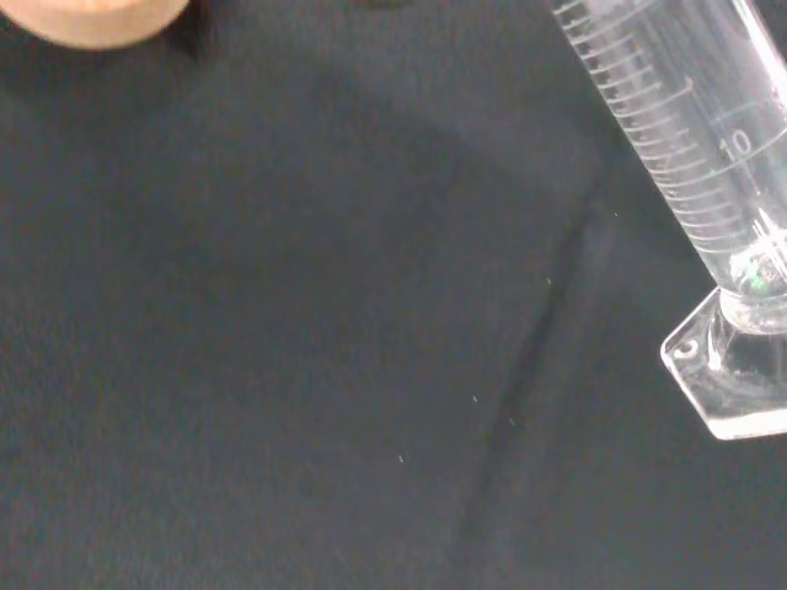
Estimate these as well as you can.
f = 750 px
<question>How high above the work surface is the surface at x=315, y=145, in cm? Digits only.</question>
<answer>0.0</answer>
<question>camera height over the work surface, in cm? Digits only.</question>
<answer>27.7</answer>
